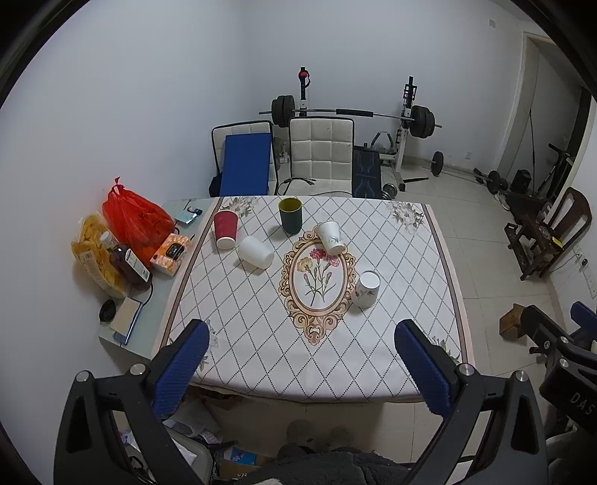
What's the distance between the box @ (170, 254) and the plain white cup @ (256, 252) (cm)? 32
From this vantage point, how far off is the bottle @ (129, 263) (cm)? 57
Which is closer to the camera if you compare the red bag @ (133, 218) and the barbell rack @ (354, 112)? red bag
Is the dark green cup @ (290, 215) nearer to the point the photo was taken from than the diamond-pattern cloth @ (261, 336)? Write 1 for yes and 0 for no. 0
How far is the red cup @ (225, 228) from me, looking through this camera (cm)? 73
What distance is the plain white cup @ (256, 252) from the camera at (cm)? 67
